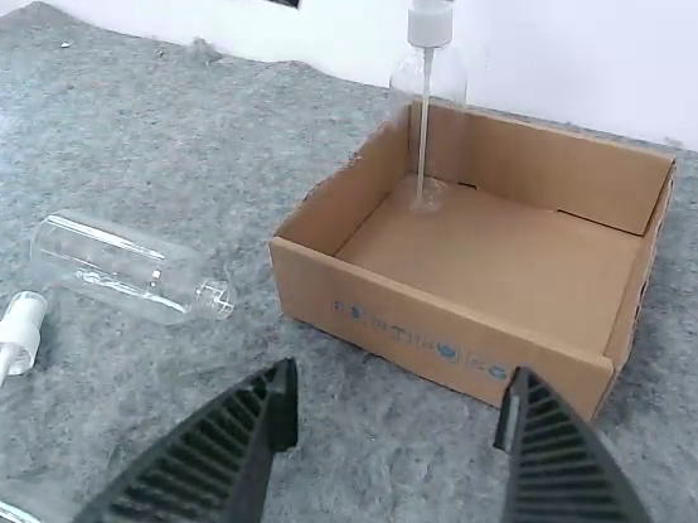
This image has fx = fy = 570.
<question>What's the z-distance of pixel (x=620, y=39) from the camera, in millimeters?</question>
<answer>roughly 447 millimeters</answer>
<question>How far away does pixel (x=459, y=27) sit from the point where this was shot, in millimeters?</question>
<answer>roughly 495 millimeters</answer>
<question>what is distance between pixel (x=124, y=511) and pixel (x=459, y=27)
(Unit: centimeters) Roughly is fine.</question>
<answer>roughly 49 centimeters</answer>
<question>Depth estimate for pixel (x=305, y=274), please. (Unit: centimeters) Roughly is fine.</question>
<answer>roughly 31 centimeters</answer>
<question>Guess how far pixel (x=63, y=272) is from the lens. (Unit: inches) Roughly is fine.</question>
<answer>roughly 14 inches</answer>
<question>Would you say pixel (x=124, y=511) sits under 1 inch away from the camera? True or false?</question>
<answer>false</answer>
